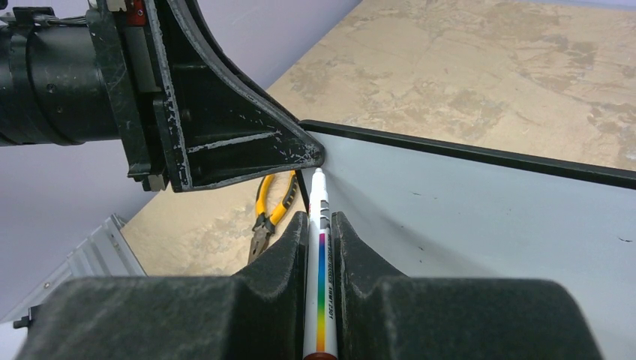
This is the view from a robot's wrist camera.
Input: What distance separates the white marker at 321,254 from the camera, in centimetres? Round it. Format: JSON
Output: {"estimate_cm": 12}
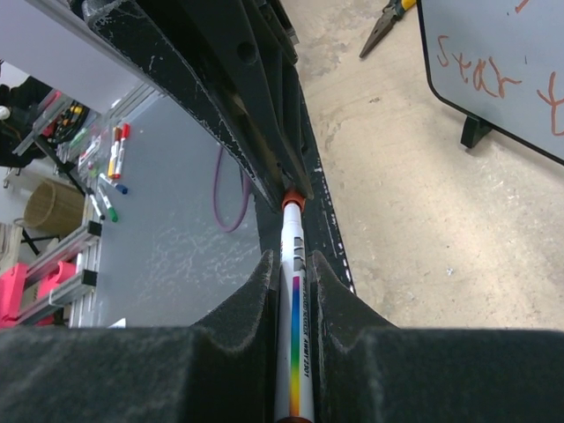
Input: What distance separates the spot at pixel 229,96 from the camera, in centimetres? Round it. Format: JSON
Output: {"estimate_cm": 18}
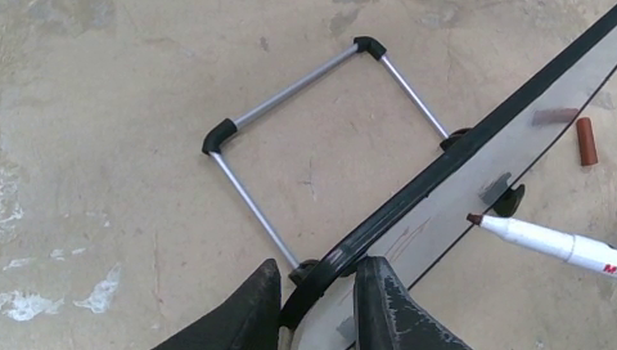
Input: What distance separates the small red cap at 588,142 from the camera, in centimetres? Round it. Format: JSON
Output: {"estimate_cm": 44}
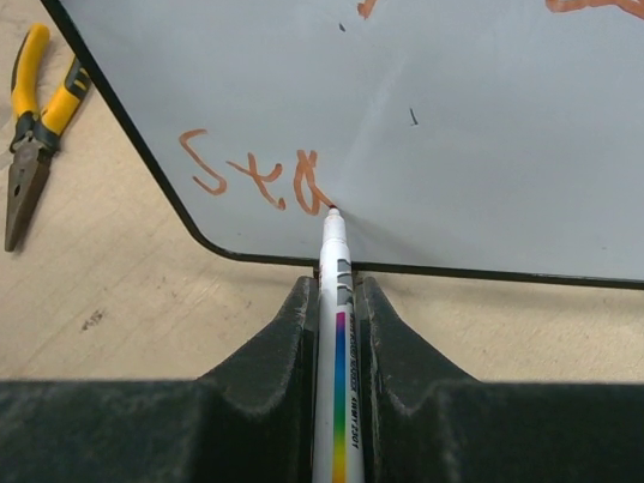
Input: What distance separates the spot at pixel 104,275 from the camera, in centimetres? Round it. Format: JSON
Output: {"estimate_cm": 29}
